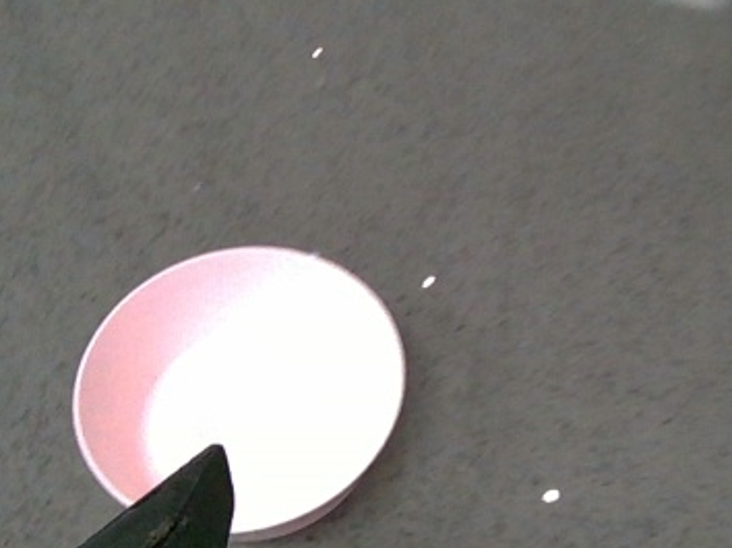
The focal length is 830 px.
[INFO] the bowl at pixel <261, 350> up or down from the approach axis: down
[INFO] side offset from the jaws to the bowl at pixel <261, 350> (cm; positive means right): -11
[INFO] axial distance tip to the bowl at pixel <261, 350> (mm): 223
